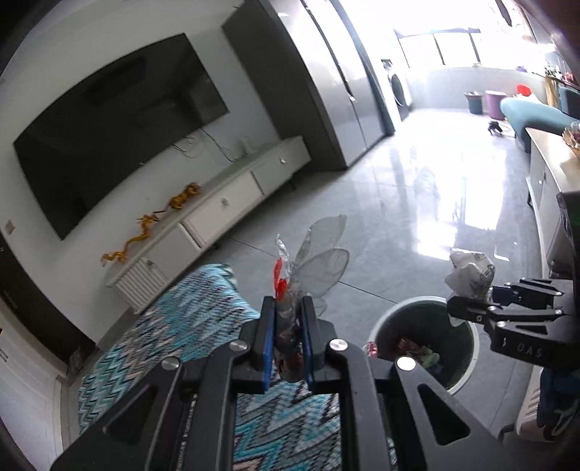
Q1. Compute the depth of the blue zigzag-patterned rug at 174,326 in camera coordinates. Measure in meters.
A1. 0.376 m

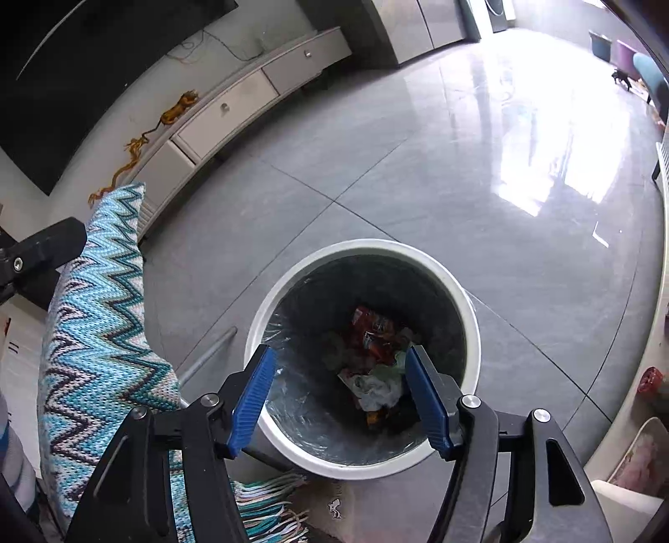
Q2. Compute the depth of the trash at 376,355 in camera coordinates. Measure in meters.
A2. 0.356 m

